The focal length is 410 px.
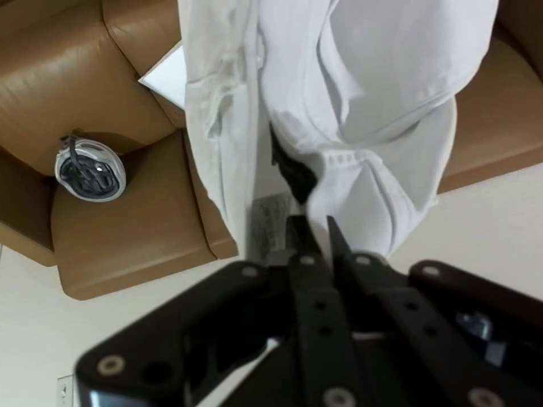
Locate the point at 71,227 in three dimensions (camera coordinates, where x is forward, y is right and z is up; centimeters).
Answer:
(126.0, -62.9, -7.6)

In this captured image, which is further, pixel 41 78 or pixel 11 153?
pixel 11 153

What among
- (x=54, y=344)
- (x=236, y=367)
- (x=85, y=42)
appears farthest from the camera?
(x=54, y=344)

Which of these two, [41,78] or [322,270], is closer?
[322,270]

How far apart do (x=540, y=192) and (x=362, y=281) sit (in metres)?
1.279

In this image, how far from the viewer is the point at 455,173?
3.897ft

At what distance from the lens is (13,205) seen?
3.847 feet

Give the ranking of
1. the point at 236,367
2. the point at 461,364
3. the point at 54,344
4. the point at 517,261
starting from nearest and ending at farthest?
the point at 461,364 → the point at 236,367 → the point at 517,261 → the point at 54,344

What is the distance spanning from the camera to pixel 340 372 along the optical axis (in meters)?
0.076

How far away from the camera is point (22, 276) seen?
1431mm

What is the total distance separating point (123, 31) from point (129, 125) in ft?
0.979

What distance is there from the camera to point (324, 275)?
122 mm

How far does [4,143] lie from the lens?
3.790 feet

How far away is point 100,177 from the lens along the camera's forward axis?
1198 mm

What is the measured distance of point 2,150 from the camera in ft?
3.903

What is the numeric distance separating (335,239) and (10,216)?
4.178 feet

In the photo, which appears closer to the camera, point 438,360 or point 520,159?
point 438,360

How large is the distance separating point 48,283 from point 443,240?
1283 mm

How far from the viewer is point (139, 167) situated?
130.3cm

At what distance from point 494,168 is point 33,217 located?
1.354m

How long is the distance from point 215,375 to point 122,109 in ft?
3.877

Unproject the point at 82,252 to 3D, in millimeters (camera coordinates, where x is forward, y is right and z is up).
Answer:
(1237, -583, -153)

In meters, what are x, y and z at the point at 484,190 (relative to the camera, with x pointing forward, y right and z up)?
(1.226, 0.599, 0.038)
